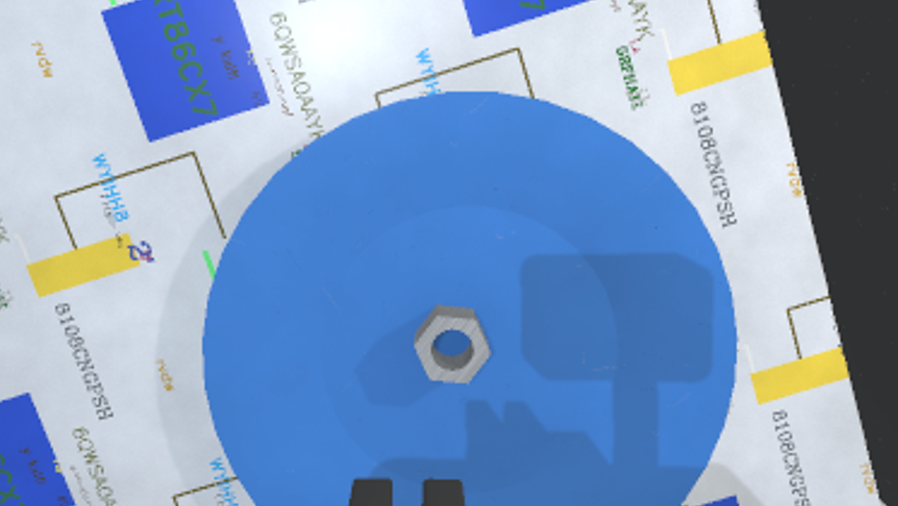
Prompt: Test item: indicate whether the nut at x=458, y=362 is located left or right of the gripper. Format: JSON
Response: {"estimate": "right"}

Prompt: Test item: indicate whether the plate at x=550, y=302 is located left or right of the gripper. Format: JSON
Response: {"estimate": "right"}

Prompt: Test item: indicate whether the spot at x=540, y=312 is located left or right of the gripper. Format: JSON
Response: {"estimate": "right"}

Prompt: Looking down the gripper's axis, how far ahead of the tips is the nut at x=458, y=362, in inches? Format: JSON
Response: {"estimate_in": 5.7}

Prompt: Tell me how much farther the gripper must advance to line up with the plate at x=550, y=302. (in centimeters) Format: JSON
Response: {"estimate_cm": 15.3}

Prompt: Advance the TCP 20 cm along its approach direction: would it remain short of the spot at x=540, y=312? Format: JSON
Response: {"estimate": false}

